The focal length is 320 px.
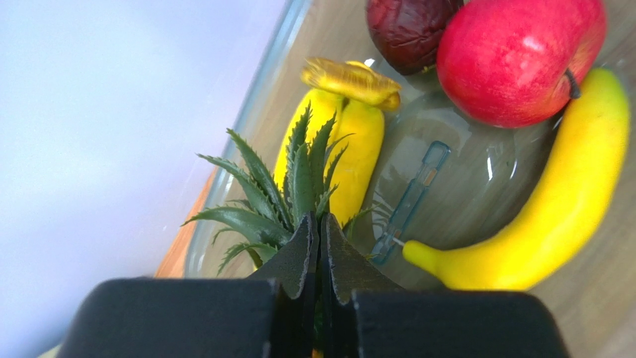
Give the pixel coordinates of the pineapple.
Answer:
(287, 190)

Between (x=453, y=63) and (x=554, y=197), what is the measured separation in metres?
0.09

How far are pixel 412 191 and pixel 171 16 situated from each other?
0.23m

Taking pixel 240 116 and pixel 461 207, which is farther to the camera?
pixel 240 116

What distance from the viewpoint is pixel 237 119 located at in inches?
13.82

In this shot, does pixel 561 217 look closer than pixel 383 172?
Yes

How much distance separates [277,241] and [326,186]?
36 millimetres

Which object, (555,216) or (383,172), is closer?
(555,216)

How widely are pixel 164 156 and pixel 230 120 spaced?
0.08 metres

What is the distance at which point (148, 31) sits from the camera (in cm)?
24.3

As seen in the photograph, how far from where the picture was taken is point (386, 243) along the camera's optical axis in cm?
25.6

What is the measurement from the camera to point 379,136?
0.812 ft

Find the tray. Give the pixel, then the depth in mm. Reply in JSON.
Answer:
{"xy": [261, 97], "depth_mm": 340}

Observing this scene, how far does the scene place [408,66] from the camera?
217 mm

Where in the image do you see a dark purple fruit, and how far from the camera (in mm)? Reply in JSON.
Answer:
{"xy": [410, 26], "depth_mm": 199}

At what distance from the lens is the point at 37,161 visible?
0.812ft

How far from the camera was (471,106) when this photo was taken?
0.18 metres

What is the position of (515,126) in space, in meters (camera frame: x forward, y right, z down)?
(0.185, 0.112, -0.032)

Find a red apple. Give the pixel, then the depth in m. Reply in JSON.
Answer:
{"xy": [515, 60], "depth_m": 0.160}

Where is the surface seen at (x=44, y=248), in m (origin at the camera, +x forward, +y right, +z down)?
(0.300, -0.261, 0.062)

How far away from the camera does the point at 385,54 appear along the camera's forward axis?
21.9 centimetres
